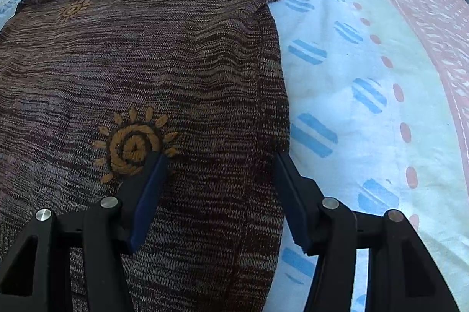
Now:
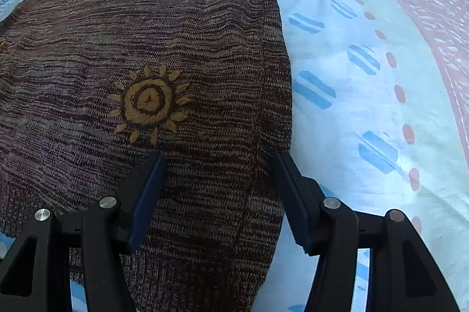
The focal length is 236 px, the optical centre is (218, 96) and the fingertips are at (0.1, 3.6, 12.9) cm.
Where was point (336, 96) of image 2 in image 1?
[338, 141]
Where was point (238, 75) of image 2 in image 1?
[231, 122]
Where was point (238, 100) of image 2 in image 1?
[230, 152]
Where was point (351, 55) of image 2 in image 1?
[355, 91]
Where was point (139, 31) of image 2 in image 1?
[125, 63]
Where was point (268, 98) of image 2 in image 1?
[263, 148]
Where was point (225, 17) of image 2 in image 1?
[218, 49]
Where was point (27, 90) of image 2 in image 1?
[14, 125]
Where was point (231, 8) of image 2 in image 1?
[224, 38]
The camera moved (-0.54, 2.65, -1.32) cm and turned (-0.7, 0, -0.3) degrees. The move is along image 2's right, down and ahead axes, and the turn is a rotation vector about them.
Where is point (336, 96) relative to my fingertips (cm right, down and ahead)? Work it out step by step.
Match in image 1: (338, 141)
Lens distortion: too large to triangulate
Depth by eye ~ 14.3 cm
Right of the camera ~ 7.9 cm
Down from the camera ~ 0.0 cm
Offset = (right, down, depth) - fingertips = (7.9, 0.0, 14.3) - (0.1, 3.6, 12.9) = (7.8, -3.6, 1.4) cm
Between the fingers? no
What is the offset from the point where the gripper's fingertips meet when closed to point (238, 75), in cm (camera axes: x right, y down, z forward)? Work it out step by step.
Match in image 1: (231, 122)
Lens distortion: small
Without the rotation = (231, 122) rotated by (0.7, 0, 0.3) degrees = (231, 119)
Parallax in y = 119 - 75 = 44 px
Pixels from centre = 119 - 96 = 23 px
Depth = (focal length * move down - pixels from centre * move ahead) / parallax = (236 * 2.65 - 23 * (-1.32)) / 44 = (625.4 - (-30.36)) / 44 = 655.76 / 44 = 14.9 cm
Right of the camera = (x - centre x) * depth / focal length = (238 - 218) * 14.9 / 236 = 1.3 cm
Down from the camera = (y - centre y) * depth / focal length = (75 - 96) * 14.9 / 236 = -1.3 cm
Offset = (right, down, depth) - fingertips = (1.3, -1.3, 14.9) - (0.1, 3.6, 12.9) = (1.2, -4.9, 2.0) cm
Between the fingers? no
